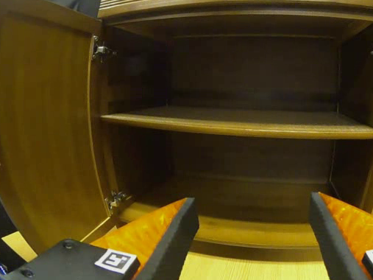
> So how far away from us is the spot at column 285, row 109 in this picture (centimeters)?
Close to 70.7cm.
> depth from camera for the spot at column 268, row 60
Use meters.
Looks like 0.686m.
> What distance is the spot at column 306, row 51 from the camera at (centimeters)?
62.9cm or so.
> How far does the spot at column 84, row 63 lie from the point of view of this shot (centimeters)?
Somewhere near 43.9cm.
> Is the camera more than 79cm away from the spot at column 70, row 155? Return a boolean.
False
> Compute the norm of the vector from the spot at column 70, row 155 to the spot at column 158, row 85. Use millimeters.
418mm or so.
